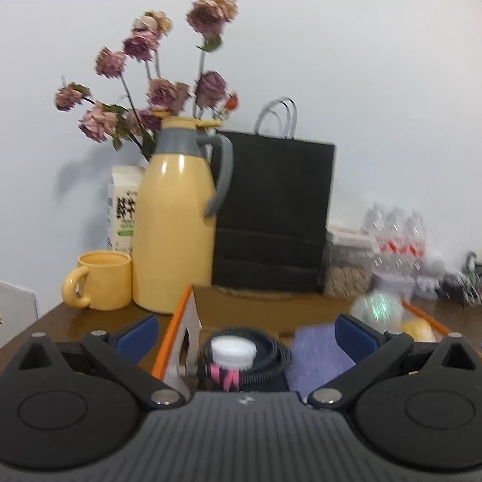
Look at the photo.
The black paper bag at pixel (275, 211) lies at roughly 55.2 centimeters from the camera.
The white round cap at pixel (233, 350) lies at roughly 23.7 centimeters from the camera.
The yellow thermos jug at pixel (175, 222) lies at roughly 40.3 centimeters from the camera.
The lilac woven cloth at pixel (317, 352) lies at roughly 27.3 centimeters from the camera.
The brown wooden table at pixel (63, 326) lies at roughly 32.3 centimeters from the camera.
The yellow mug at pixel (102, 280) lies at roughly 38.7 centimeters from the camera.
